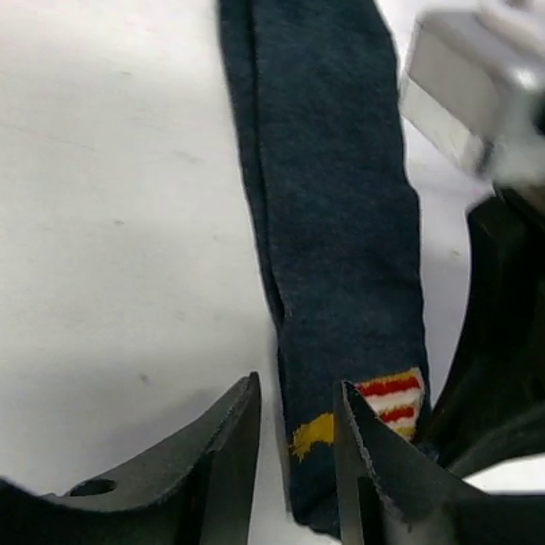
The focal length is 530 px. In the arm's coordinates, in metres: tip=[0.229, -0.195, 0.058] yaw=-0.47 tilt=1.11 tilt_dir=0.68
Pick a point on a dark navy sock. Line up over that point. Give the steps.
Dark navy sock: pixel (310, 66)
Where the gripper would land: (214, 384)
Gap right in the image ≈ 0.031 m
Gap up in the image ≈ 0.125 m
Image right, in the arm's axes = (cos(yaw), sin(yaw)) = (cos(-0.47), sin(-0.47)) = (0.892, -0.453)
Image up, in the arm's axes = (-sin(yaw), cos(yaw)) = (0.453, 0.892)
Move = gap right · image right + gap up · image up = 0.031 · (0.892, -0.453) + 0.125 · (0.453, 0.892) = (0.084, 0.097) m
Goal = tip + move = (0.229, -0.195) + (0.084, 0.097) = (0.313, -0.098) m
Distance to move = √(0.084² + 0.097²) = 0.128 m
Lined up before the move (within 0.02 m)? 0.128 ≥ 0.02, so no
